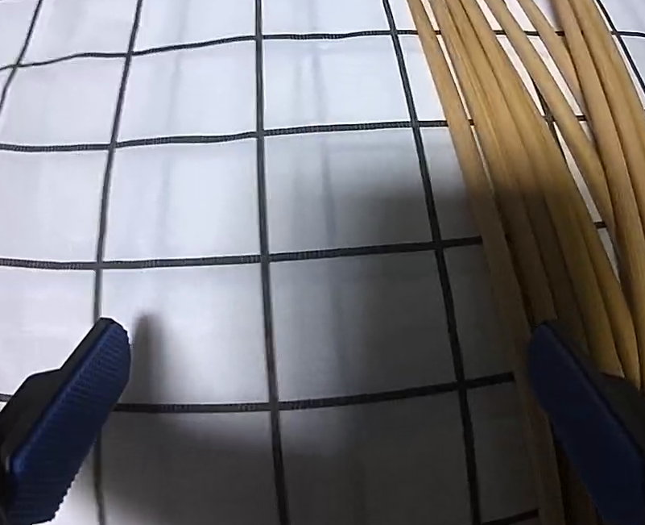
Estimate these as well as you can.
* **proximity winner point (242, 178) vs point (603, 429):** point (603, 429)
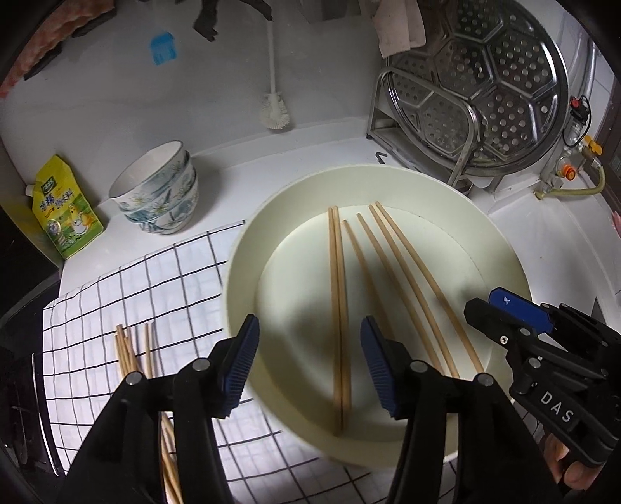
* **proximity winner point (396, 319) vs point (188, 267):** point (396, 319)
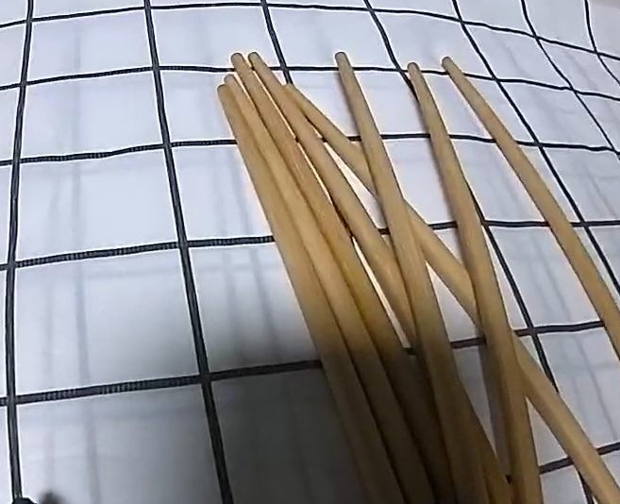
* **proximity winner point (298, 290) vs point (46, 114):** point (298, 290)
